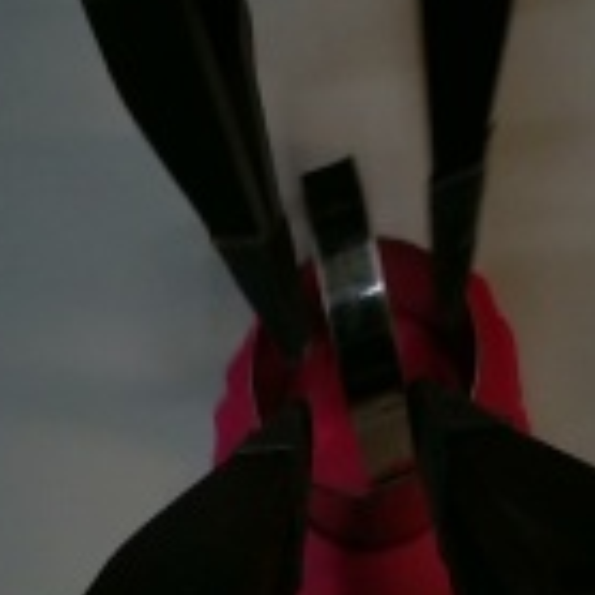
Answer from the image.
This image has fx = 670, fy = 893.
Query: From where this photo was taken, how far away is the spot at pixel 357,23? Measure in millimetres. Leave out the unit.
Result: 268
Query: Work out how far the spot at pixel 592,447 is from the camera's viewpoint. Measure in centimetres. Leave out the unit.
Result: 19
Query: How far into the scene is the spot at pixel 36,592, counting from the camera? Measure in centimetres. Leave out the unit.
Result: 19
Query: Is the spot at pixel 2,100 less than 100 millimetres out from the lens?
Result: No.
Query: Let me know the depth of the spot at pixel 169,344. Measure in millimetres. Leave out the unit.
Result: 222
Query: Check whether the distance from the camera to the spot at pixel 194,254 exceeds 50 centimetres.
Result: No.
